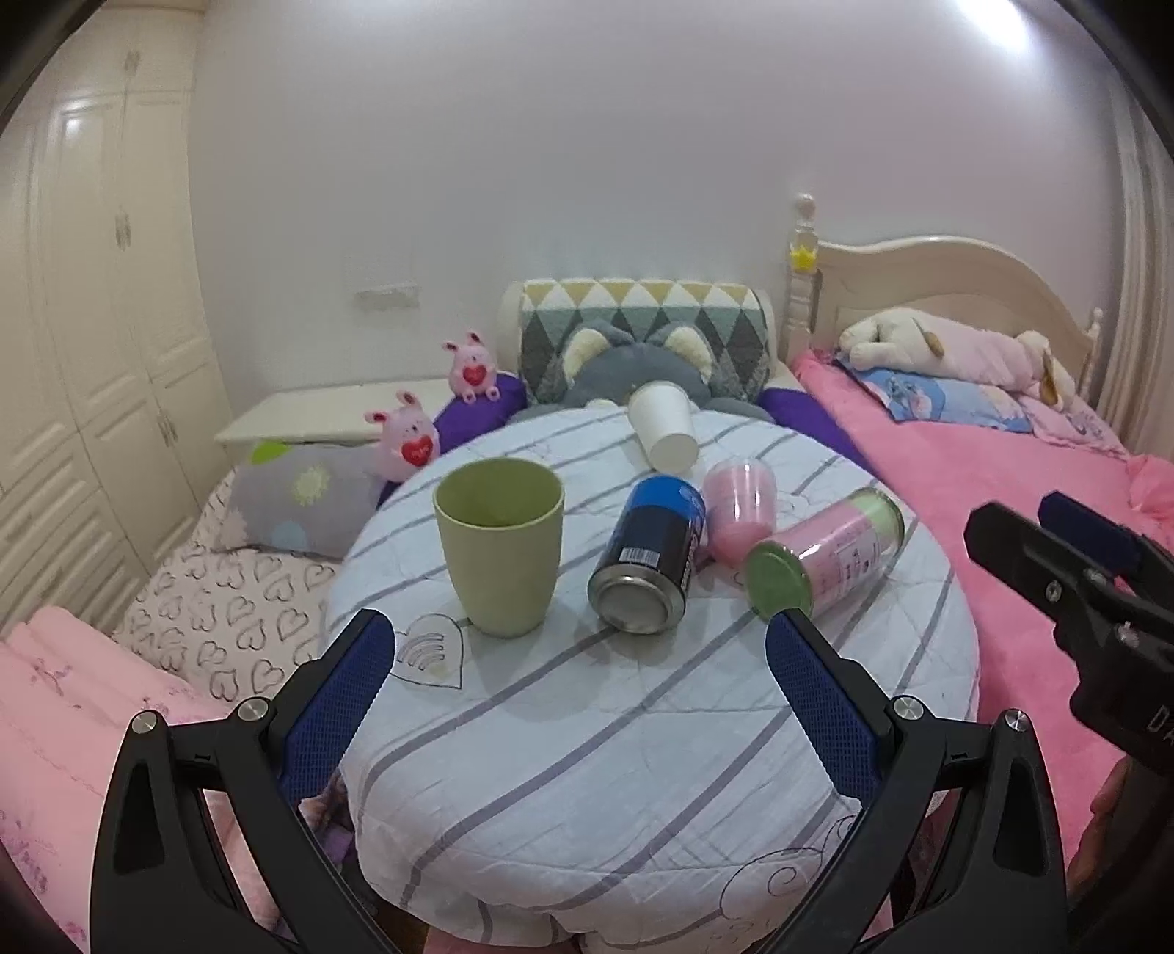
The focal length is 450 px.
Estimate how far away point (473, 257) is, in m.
1.220
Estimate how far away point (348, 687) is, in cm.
8.1
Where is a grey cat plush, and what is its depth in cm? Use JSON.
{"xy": [605, 362], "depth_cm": 102.7}
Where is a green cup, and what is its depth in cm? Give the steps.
Position in the image: (499, 511)
Opposite edges: (498, 458), (498, 636)
Size in the image = 636 - 458 = 178 px
Physical size ≈ 11.8 cm
Distance from the camera = focal length · physical size / size in the image = 450 · 11.8 / 178 = 29.8 cm
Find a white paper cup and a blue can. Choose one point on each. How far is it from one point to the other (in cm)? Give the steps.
White paper cup: pixel (658, 409), depth ≈ 46.2 cm
Blue can: pixel (637, 588), depth ≈ 26.6 cm
Gap across the image ≈ 14.8 cm
Depth gap = 46.2 - 26.6 = 19.6 cm
Total distance = √(gap across the image² + depth gap²) = √(14.8² + 19.6²) = 24.6 cm
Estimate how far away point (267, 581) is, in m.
0.893
